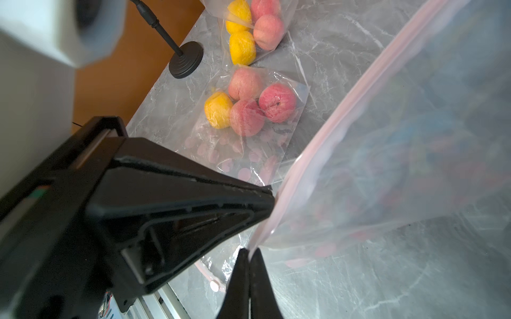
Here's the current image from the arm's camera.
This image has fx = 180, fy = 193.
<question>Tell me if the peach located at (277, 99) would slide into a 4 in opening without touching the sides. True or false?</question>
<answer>true</answer>
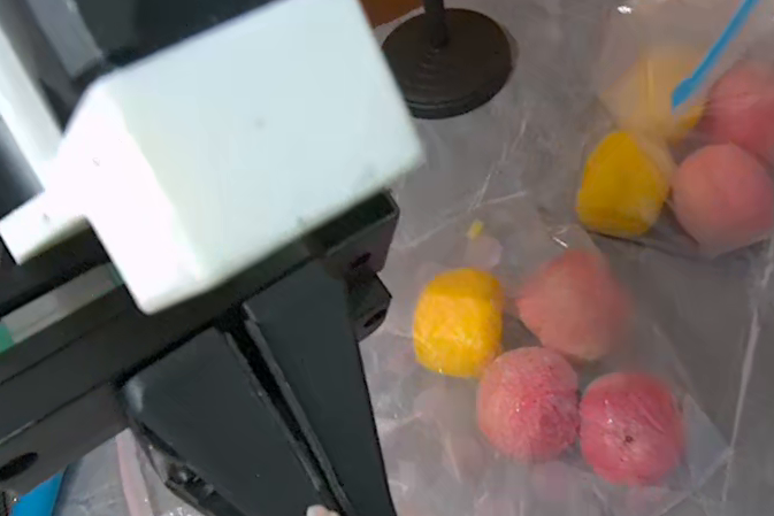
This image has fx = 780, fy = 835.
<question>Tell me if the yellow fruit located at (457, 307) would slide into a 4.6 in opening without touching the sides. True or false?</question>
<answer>true</answer>
